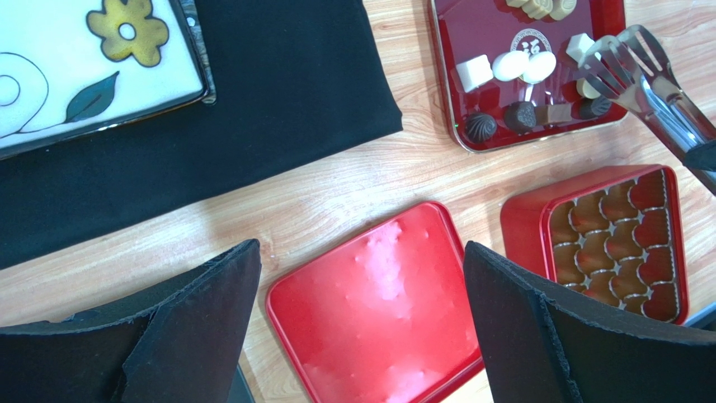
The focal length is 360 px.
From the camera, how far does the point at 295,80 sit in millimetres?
289

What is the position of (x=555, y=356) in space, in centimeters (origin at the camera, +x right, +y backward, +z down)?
(4.1, -7.7, 3.3)

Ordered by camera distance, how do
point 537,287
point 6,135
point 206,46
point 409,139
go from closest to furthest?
point 537,287
point 6,135
point 206,46
point 409,139

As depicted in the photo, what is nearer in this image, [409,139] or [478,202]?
[409,139]

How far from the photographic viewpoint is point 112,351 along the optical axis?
0.201ft

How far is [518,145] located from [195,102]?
1.000 ft

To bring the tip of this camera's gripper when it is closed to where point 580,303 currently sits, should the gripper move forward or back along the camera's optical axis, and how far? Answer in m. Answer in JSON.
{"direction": "back", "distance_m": 0.066}

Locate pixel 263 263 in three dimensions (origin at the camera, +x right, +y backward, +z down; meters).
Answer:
(-0.082, -0.299, 0.048)

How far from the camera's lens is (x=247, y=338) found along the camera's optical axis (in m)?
0.298

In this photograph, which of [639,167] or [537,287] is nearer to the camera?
[537,287]

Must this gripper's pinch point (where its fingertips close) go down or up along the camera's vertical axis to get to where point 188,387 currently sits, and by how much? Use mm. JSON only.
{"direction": "down", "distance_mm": 26}

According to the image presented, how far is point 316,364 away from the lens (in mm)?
319

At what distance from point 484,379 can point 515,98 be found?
29.7 centimetres

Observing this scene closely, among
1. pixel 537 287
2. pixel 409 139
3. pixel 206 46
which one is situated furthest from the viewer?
pixel 409 139

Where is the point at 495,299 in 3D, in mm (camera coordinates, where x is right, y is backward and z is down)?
(41, -112, 29)

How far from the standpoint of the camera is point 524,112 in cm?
35.7

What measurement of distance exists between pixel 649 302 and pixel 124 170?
52.3 centimetres

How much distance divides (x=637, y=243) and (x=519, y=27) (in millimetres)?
263

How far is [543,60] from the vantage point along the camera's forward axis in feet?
1.198

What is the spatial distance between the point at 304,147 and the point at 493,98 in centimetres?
19.9

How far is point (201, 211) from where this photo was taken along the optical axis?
28.0 cm

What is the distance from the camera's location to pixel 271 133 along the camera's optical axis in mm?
283

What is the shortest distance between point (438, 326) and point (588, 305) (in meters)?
0.295

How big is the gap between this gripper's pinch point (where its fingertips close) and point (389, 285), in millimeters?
199

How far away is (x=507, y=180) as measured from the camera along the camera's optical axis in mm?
377

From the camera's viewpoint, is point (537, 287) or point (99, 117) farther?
point (99, 117)

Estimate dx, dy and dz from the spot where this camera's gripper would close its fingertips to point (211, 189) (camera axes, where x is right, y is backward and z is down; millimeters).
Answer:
(-112, -120, -31)
